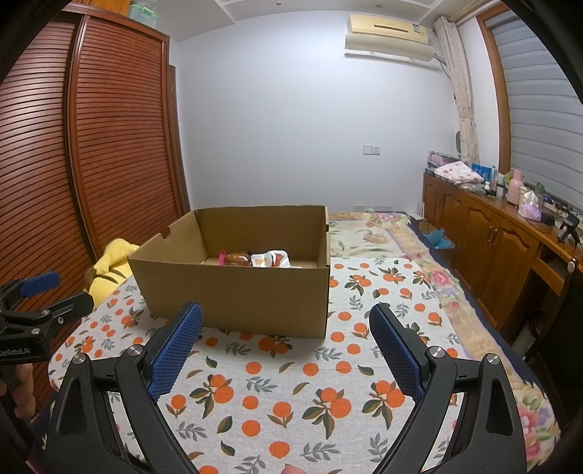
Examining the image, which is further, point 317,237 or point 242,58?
point 242,58

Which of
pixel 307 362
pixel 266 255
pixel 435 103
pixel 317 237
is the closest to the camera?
pixel 307 362

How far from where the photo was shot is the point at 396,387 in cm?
20.6

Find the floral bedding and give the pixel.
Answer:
(379, 233)

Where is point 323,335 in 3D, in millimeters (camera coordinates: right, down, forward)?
(53, 132, 295)

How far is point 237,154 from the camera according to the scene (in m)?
2.11

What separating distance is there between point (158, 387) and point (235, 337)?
26.5 cm

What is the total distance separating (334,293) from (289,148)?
192.4cm

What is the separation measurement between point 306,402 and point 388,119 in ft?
7.51

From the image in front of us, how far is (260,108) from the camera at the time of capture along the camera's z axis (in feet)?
6.16

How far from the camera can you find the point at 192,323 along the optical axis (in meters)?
0.10

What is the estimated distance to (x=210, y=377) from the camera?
0.24 m

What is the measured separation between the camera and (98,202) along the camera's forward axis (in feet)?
2.31

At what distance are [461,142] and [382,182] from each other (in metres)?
0.94

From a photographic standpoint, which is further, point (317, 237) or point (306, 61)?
point (306, 61)

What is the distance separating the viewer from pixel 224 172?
2210mm

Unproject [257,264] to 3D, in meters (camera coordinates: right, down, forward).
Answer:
(-0.052, 0.043, 0.419)

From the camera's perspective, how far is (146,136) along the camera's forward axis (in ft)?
3.16

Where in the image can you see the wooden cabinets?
[492, 241]
